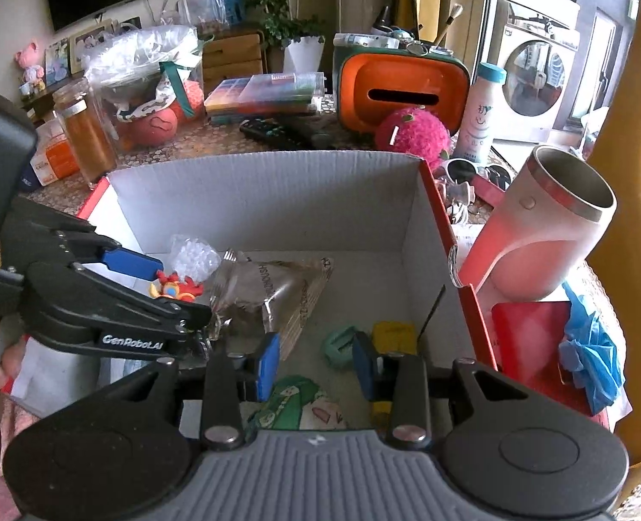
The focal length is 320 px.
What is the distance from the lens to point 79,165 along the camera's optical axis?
38.4 cm

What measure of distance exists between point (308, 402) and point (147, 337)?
0.104 meters

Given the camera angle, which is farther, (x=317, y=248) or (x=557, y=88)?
(x=557, y=88)

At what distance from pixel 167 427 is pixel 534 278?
0.285 m

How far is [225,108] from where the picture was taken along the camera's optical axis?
1.663 feet

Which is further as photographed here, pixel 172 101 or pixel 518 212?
pixel 172 101

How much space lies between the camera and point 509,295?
26.1 centimetres

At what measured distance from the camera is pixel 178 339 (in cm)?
15.5

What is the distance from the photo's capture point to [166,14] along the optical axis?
4.206 feet

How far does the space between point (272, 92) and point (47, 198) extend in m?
0.465

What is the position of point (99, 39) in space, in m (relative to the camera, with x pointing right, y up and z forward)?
(-1.375, 1.396, 1.265)

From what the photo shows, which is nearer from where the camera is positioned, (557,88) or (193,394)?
(193,394)

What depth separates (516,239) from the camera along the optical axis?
0.683 feet

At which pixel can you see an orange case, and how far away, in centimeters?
(399, 90), 39.8 centimeters

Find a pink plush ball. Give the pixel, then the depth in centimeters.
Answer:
(413,132), 36.5 centimeters

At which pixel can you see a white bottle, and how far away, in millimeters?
[483,111], 359 millimeters

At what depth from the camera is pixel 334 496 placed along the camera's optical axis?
1.59 inches

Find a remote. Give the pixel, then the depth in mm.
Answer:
(276, 130), 466 mm

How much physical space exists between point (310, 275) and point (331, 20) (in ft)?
5.859

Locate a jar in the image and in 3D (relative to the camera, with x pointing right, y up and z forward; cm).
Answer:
(86, 136), at (-34.1, 18.2, 34.7)

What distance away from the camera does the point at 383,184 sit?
0.262 metres

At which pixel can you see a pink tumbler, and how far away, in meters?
(545,239), 0.200 meters

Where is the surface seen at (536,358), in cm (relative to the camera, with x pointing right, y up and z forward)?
(18.5, -8.3, 21.8)
